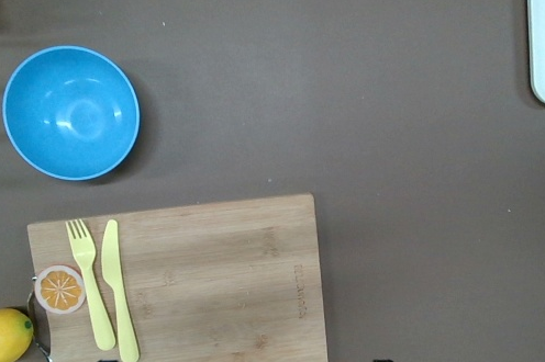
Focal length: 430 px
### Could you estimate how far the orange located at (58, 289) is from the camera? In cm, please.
48.5

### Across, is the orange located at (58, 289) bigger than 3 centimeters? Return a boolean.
true

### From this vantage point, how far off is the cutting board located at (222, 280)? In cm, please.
50.4

